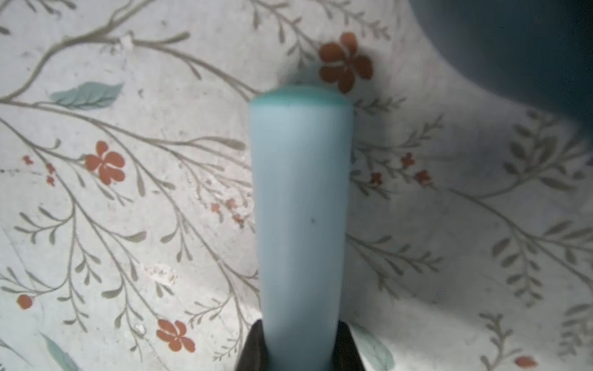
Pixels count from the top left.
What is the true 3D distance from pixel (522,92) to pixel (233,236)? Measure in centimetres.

Around 9.5 cm

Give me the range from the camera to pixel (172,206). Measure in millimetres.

Around 99 mm

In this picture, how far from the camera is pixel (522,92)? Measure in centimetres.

Around 6.7 cm

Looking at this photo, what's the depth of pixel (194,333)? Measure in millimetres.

Around 118 mm

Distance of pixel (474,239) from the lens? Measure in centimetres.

Around 8.2 cm

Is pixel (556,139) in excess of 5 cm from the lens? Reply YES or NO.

YES

